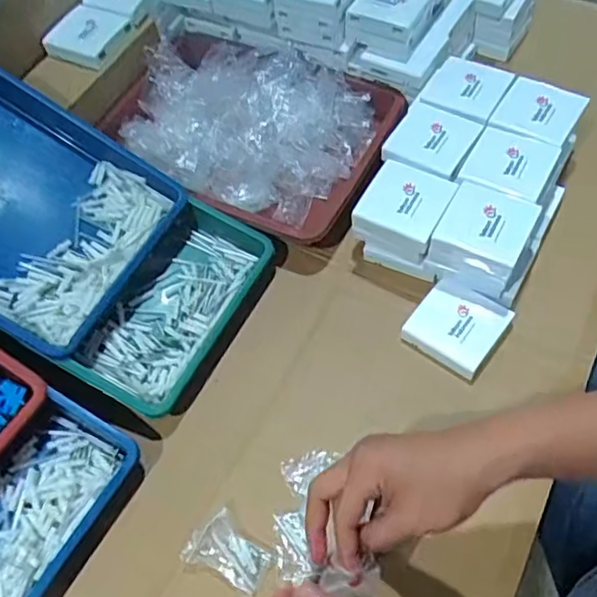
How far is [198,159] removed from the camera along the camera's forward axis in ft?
2.35

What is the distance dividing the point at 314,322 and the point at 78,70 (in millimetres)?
419

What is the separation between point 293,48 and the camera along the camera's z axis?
752 millimetres

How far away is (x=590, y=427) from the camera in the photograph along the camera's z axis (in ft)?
1.27

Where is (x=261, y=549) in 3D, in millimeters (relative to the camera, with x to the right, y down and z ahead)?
(-33, 223, 522)

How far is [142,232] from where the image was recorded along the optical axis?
641 mm

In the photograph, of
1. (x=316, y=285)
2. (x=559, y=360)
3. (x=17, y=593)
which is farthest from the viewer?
(x=316, y=285)

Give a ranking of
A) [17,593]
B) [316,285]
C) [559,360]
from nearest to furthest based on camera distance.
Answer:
1. [17,593]
2. [559,360]
3. [316,285]

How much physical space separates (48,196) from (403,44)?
0.44 metres

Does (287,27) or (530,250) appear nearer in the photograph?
(530,250)

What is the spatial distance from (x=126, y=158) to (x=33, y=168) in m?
0.10

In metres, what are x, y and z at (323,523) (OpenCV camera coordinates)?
(0.019, 0.169, 0.443)

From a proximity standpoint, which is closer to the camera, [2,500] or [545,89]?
[2,500]

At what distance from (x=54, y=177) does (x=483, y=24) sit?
57.0 centimetres

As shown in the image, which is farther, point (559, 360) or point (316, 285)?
point (316, 285)

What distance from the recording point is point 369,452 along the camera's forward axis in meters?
0.41

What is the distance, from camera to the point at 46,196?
0.65 metres

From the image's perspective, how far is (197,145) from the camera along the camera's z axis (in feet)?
2.34

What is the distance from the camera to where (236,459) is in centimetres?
67.4

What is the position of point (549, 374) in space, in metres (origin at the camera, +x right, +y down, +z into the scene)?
(0.257, 0.078, 0.602)

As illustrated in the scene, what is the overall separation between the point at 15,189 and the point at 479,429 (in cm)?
53.3

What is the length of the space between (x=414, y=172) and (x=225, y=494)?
0.41 meters

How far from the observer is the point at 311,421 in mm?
668
